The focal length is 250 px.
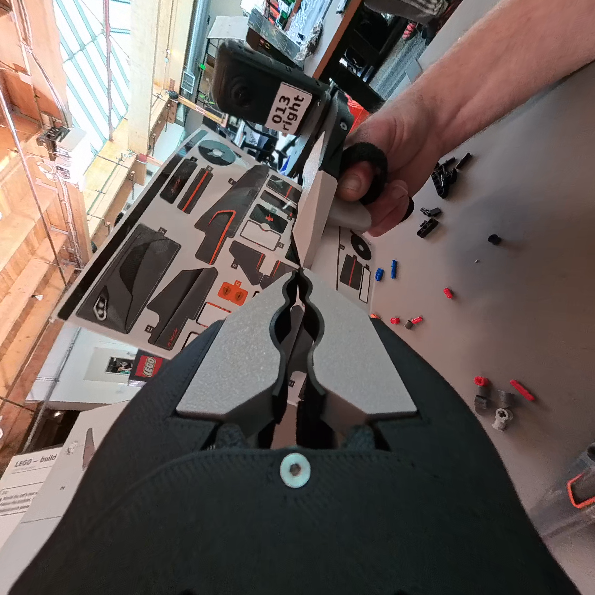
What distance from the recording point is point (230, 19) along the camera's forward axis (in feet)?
5.088

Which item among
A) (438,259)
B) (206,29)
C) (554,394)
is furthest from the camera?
(206,29)

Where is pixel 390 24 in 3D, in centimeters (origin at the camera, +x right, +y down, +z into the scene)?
(71.4, -210.2, 192.6)

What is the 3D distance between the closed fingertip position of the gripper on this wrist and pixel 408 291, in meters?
0.188

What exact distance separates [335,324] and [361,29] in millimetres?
2766

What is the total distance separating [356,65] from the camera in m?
2.171

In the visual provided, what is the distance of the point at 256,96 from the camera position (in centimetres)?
20.4

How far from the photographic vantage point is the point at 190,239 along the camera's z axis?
0.469 ft

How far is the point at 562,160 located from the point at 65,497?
0.609 m

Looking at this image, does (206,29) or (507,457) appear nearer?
(507,457)

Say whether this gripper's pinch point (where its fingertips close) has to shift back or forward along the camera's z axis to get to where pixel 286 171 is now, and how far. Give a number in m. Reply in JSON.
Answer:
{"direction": "forward", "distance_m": 0.080}

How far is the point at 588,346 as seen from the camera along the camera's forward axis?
158 millimetres

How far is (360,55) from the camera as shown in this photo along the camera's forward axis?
195.8 cm

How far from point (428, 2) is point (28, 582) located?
7.008ft

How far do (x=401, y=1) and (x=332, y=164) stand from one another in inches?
73.35

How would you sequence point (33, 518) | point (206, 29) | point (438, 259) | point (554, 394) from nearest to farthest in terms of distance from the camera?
point (554, 394), point (438, 259), point (33, 518), point (206, 29)

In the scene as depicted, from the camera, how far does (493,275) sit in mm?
216

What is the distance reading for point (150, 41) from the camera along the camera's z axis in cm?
464.3

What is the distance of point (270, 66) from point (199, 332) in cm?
20.7

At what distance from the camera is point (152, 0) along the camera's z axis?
4.270 m

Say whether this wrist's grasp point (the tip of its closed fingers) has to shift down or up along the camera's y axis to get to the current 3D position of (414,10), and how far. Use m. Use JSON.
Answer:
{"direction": "up", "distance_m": 1.490}

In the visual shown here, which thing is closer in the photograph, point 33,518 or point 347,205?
point 347,205

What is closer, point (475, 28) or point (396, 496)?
point (396, 496)

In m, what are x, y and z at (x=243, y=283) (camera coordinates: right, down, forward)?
(-0.031, -0.008, 0.145)

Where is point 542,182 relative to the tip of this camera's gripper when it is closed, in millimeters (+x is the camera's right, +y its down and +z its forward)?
(199, -78, 51)

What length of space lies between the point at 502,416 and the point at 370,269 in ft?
0.469

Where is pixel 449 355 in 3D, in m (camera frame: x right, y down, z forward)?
(0.140, 0.054, 0.231)
